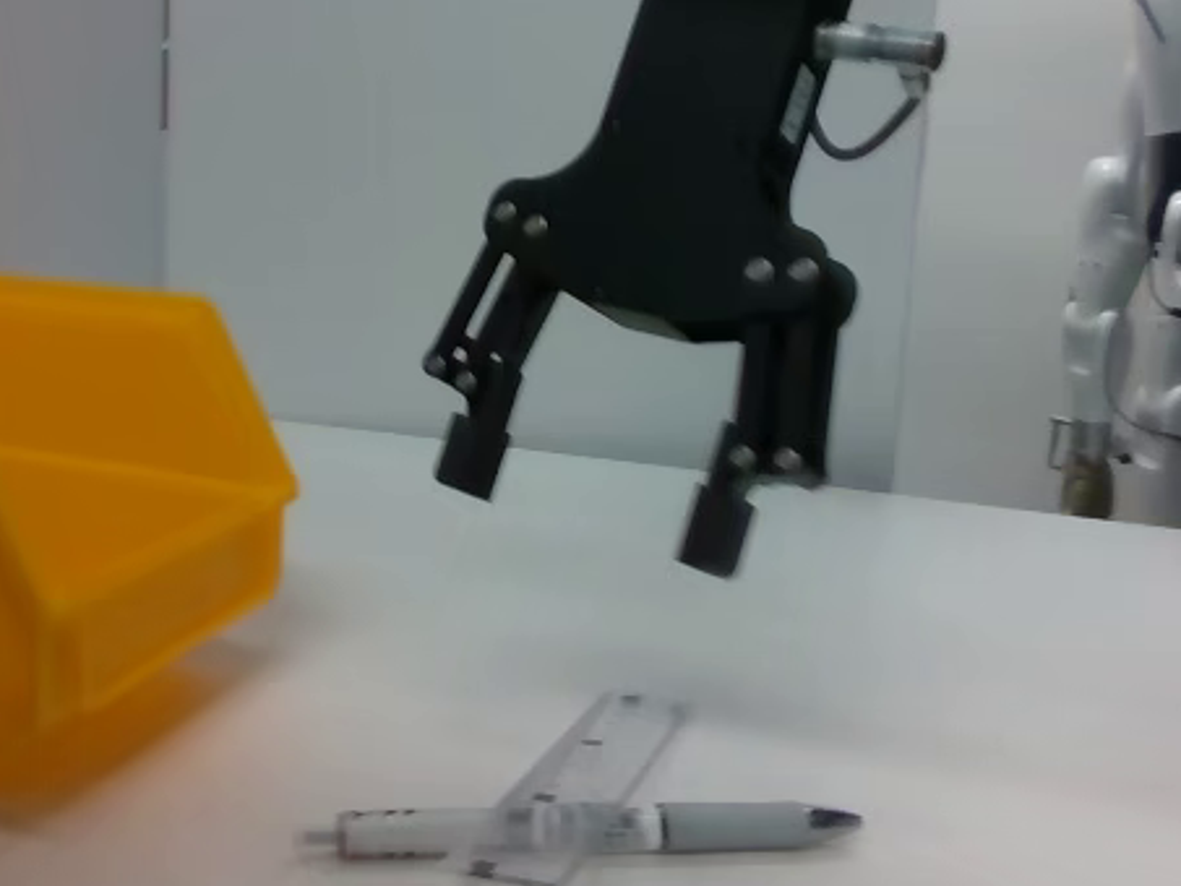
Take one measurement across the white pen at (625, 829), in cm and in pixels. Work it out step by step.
Actual size ≈ 14.7 cm
Edges: (303, 837), (861, 824)
Size in the image = sqrt((861 - 303)^2 + (837 - 824)^2) = 558 px
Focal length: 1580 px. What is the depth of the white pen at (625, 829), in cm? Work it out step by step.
Distance from the camera = focal length * actual size / size in the image = 1580 * 14.7 / 558 = 41.6 cm
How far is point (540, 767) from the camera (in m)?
0.459
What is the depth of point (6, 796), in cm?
43.0
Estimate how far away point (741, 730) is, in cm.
49.0
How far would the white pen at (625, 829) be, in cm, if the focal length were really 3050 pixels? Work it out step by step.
Distance from the camera = focal length * actual size / size in the image = 3050 * 14.7 / 558 = 80.3 cm
